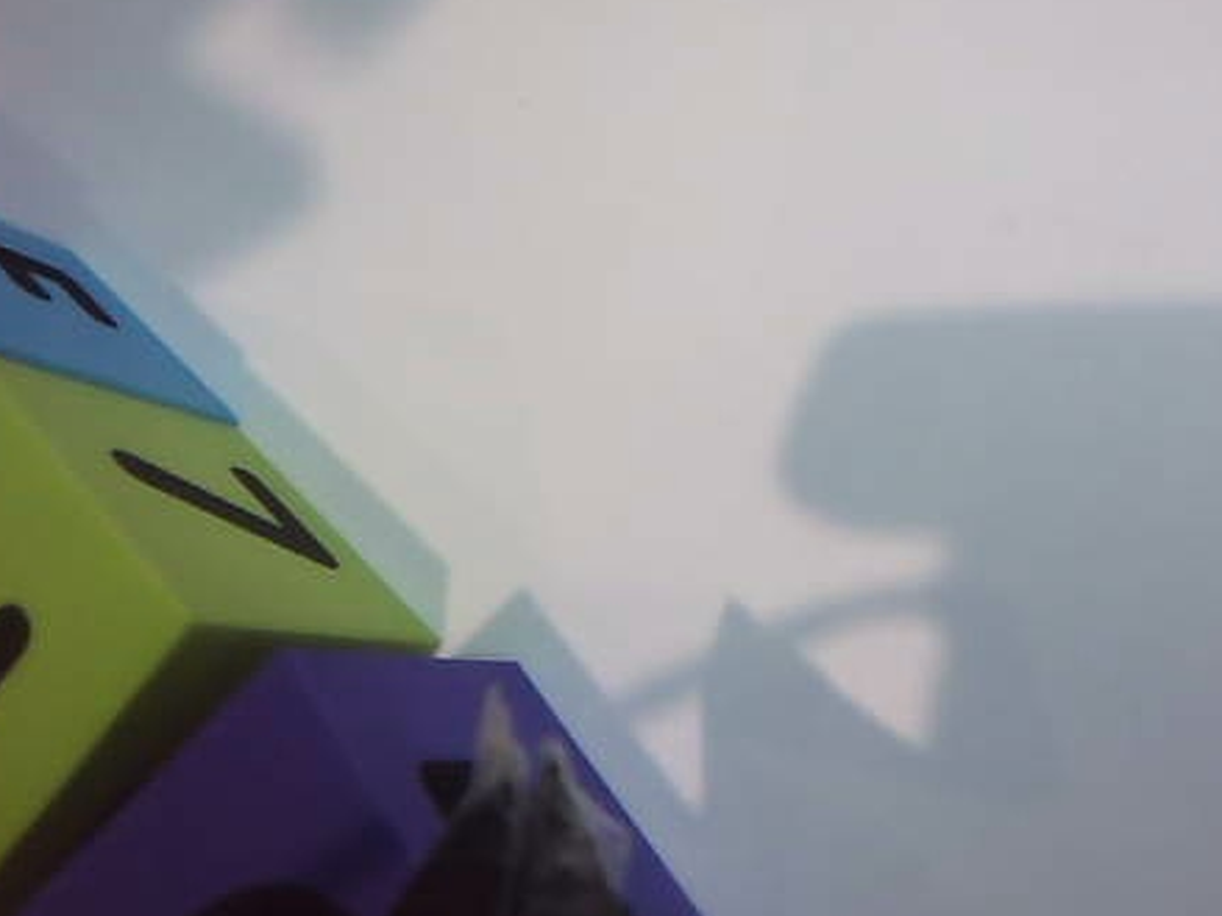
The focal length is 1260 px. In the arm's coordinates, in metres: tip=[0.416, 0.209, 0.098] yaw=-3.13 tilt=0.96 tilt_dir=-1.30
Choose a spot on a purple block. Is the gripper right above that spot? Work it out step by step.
Purple block: at (293, 822)
Spot straight below the gripper: (755, 781)
Offset right in the picture ≈ -0.028 m
Offset up in the picture ≈ -0.004 m
Picture right, in the arm's axes = (cos(yaw), sin(yaw)) = (cos(-3.13), sin(-3.13)) = (-1.000, -0.012)
Picture up, in the arm's axes = (-sin(yaw), cos(yaw)) = (0.012, -1.000)
Move = offset right × picture right + offset up × picture up = -0.028 × (-1.000, -0.012) + (-0.004) × (0.012, -1.000) = (0.028, 0.004) m
Target = tip + move = (0.416, 0.209) + (0.028, 0.004) = (0.444, 0.213) m
Distance to move = √(0.028² + 0.004²) = 0.028 m
Lined up (within 0.02 m)? 0.028 ≥ 0.02, so no
